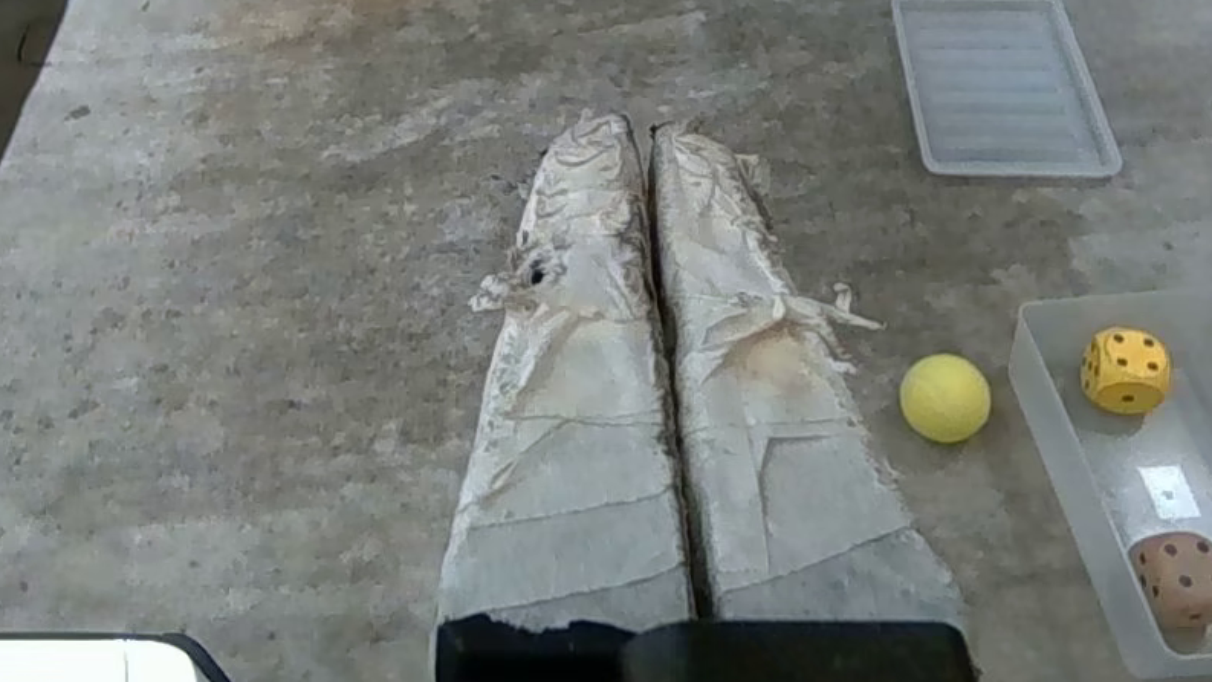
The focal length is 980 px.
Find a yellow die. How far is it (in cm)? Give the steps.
Position in the image: (1127, 363)
Opposite edges: (1118, 411), (1137, 329)
Span in the image = √((1137 - 1118)² + (411 - 329)²) = 84 px
True span ≈ 6.6 cm
Depth = focal length · true span / span in the image = 980 · 6.6 / 84 = 77.0 cm
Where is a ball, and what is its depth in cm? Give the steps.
Position in the image: (943, 389)
Opposite edges: (900, 398), (989, 398)
Span in the image = 989 - 900 = 89 px
True span ≈ 6.4 cm
Depth = focal length · true span / span in the image = 980 · 6.4 / 89 = 70.5 cm
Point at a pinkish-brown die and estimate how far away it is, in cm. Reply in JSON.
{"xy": [1188, 580], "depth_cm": 63.9}
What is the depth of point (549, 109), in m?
1.05
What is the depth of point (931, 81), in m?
1.03
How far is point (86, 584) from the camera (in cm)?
75.8
